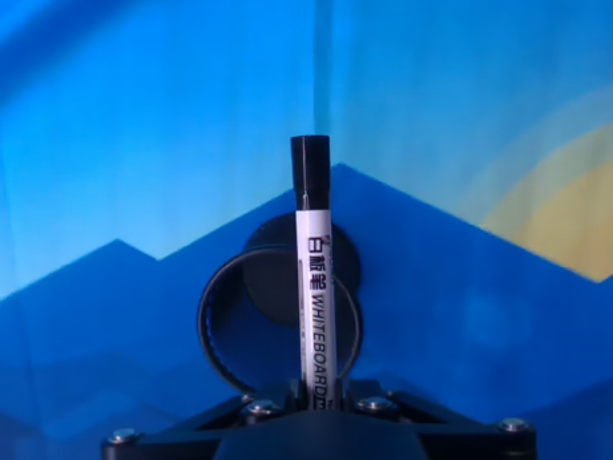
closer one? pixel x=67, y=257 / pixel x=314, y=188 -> pixel x=314, y=188
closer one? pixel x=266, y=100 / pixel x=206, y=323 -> pixel x=206, y=323
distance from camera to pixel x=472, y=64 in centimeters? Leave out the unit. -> 37.3
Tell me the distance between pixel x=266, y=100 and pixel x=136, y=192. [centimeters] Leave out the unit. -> 10.9
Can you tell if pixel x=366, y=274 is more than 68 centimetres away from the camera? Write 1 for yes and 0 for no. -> 0
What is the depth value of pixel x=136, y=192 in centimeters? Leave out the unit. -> 41.3
